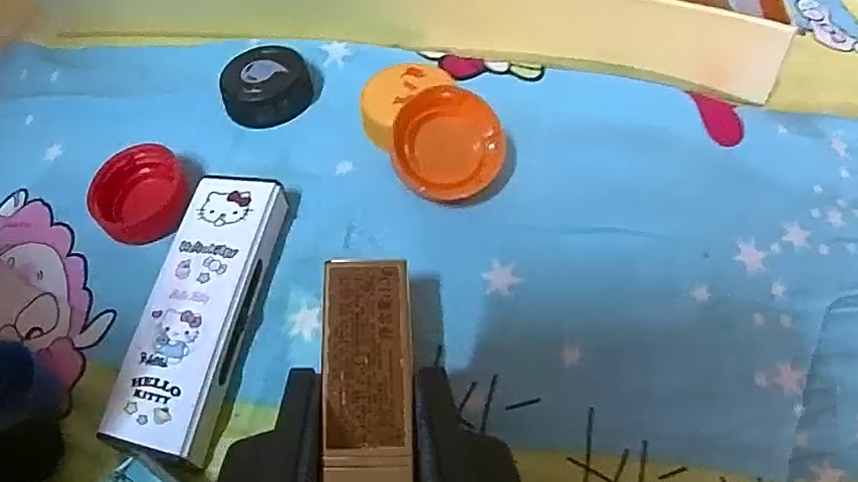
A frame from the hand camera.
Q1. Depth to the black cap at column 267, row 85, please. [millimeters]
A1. About 189 mm.

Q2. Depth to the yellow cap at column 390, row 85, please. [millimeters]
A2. About 183 mm.

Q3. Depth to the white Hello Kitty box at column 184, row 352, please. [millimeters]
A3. About 138 mm.

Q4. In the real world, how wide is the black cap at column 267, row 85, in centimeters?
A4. 2.9 cm or so.

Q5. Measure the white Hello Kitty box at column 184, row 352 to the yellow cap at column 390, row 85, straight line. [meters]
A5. My estimate is 0.099 m.

